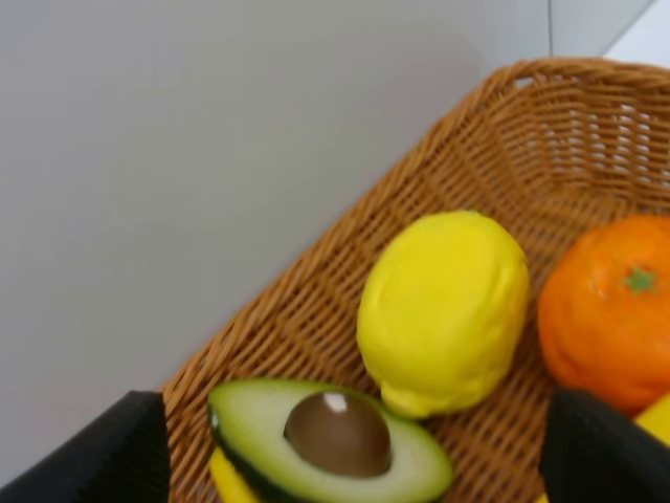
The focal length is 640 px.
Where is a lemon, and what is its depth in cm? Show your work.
Location: (445, 299)
Endpoints: (418, 417), (465, 211)
Apparent size = √((465 − 418)² + (417 − 211)²) = 211 px
Real size ≈ 7.9 cm
Distance from the camera = focal length × real size / apparent size = 640 × 7.9 / 211 = 24.0 cm
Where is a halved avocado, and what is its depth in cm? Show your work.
Location: (249, 411)
Endpoints: (217, 441), (434, 441)
Apparent size = 434 − 217 = 217 px
Real size ≈ 7.4 cm
Distance from the camera = focal length × real size / apparent size = 640 × 7.4 / 217 = 21.8 cm
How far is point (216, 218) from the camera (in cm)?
23.4
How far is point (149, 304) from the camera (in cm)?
22.9
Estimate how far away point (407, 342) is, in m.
0.219
